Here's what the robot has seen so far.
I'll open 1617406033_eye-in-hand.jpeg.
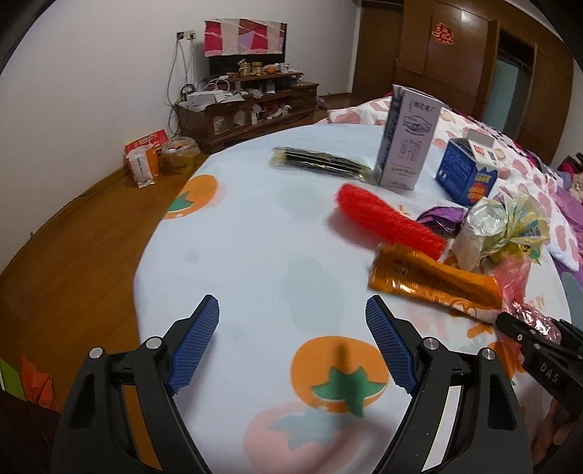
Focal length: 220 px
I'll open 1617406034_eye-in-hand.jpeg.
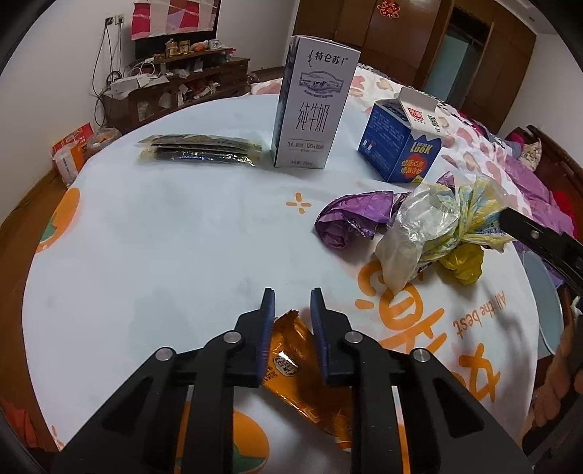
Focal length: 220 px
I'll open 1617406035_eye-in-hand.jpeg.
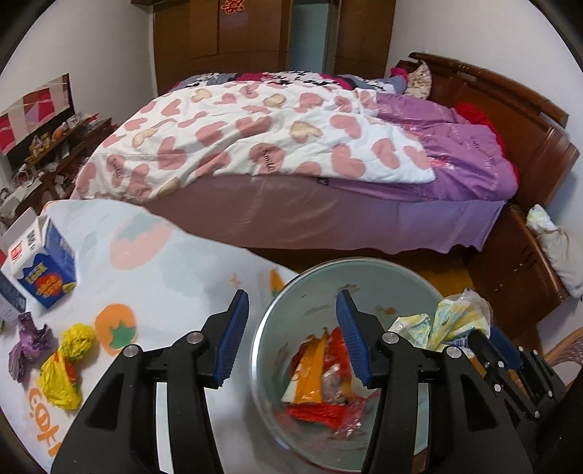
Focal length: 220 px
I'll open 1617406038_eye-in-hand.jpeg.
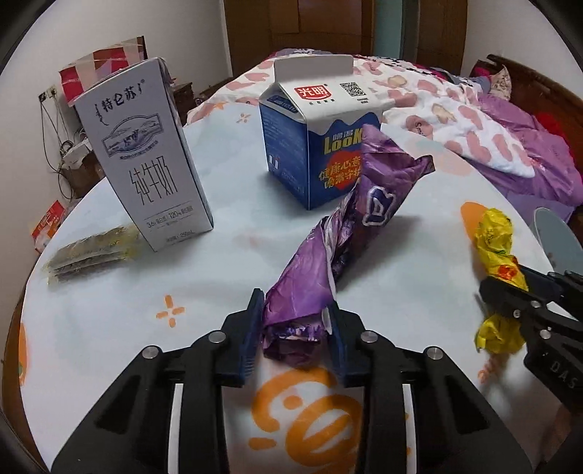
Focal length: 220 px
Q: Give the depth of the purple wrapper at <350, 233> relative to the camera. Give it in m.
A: Roughly 0.113 metres.
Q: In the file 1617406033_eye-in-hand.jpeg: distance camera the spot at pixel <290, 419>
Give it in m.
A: 0.096 metres from the camera.
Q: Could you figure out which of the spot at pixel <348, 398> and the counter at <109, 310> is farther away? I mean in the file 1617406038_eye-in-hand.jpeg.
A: Probably the counter at <109, 310>.
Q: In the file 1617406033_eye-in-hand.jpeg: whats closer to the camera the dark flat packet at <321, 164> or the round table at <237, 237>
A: The nearer one is the round table.
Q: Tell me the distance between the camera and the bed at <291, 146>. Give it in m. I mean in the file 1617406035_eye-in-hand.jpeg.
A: It's 0.631 metres away.
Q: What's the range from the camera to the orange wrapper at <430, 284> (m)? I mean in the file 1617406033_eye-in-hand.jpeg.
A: Depth: 0.155 metres.
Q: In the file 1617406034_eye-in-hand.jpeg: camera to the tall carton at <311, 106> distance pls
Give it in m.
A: It's 0.172 metres away.
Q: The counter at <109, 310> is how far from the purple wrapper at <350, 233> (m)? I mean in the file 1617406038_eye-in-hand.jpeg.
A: Roughly 0.172 metres in a straight line.
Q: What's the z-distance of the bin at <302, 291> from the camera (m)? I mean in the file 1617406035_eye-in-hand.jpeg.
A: Somewhere near 0.233 metres.
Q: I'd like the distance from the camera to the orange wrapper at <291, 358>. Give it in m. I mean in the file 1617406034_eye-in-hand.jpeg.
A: 0.101 metres.
